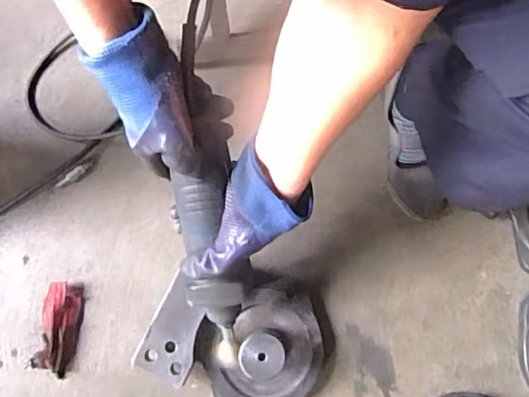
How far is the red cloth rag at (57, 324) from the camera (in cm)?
63.0
